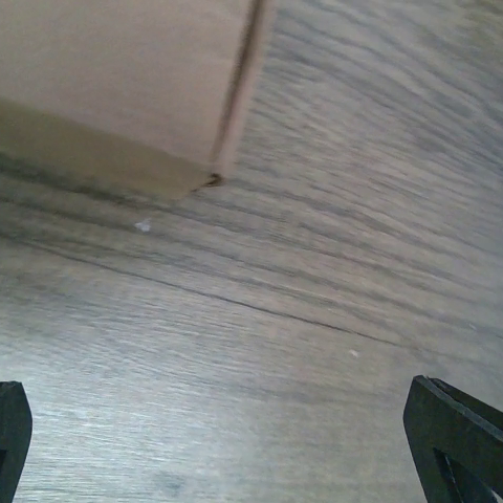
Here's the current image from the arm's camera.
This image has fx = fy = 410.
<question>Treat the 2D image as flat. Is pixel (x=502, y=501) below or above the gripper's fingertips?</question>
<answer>below</answer>
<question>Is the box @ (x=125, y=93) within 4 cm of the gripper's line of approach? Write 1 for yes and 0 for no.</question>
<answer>0</answer>
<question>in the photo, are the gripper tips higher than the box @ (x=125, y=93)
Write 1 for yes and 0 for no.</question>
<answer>0</answer>
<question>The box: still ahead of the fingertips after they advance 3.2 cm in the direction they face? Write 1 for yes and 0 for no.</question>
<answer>1</answer>
